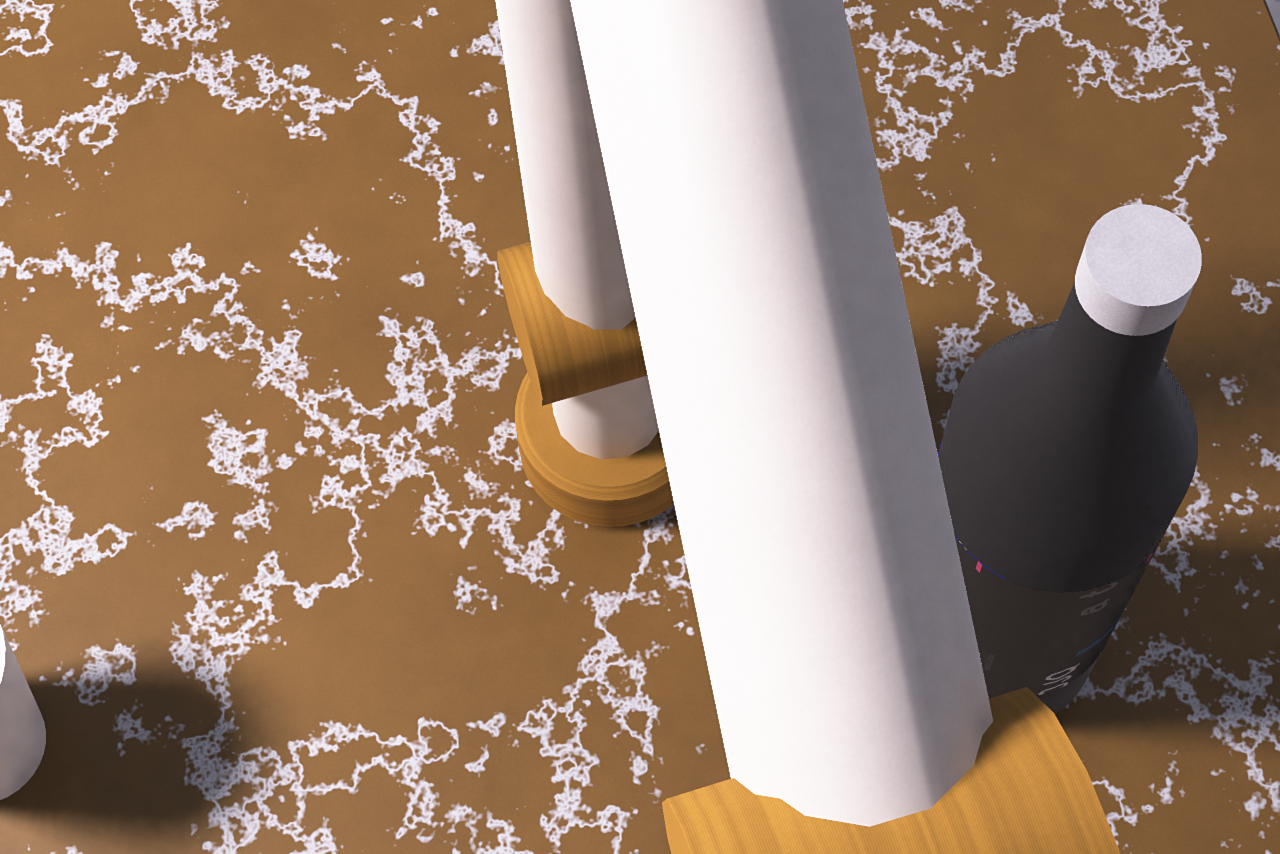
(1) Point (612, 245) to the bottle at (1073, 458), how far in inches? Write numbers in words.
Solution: Six inches.
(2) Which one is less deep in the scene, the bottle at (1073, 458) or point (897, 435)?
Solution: Point (897, 435).
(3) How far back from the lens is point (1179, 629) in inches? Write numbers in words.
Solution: Thirty-four inches.
